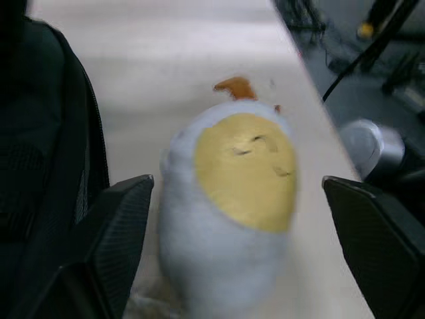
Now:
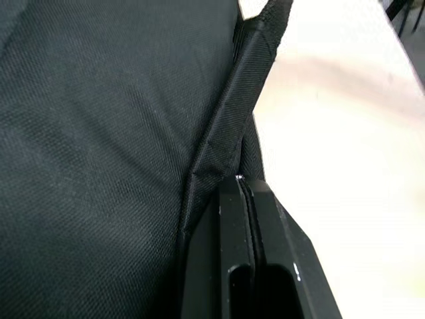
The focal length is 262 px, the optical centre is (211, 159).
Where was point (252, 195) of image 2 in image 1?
on the gripper
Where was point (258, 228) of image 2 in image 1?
on the gripper
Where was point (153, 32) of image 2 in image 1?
out of view
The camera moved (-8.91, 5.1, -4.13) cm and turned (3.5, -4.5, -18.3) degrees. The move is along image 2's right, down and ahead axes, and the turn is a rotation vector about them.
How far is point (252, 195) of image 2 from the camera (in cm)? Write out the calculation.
Match in image 1: it moves with the camera, so can't triangulate
Depth ≈ 7.3 cm
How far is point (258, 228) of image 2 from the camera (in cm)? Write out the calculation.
Match in image 1: it moves with the camera, so can't triangulate
Depth ≈ 6.4 cm
